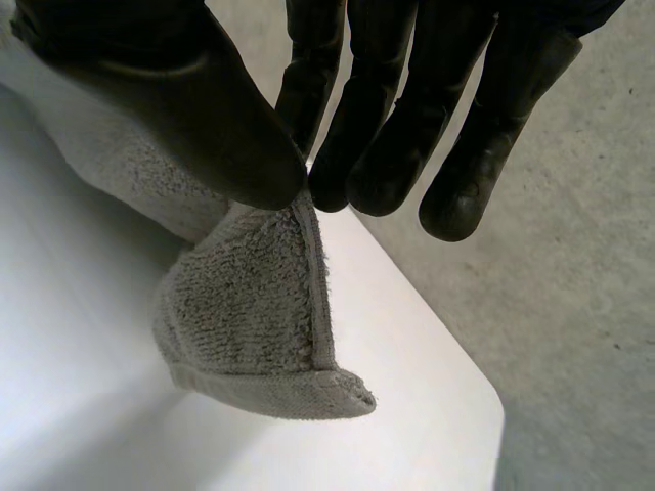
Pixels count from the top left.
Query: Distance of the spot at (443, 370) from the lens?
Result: 65.5 cm
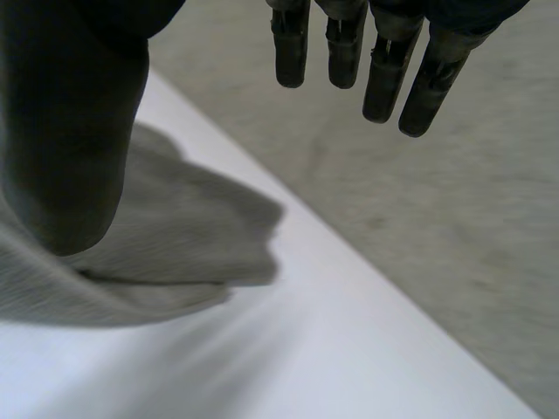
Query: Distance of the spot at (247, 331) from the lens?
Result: 34.7 cm
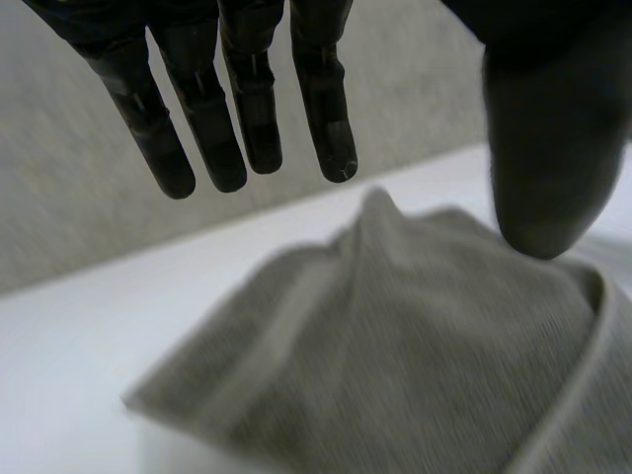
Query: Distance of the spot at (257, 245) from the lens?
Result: 60.0 cm
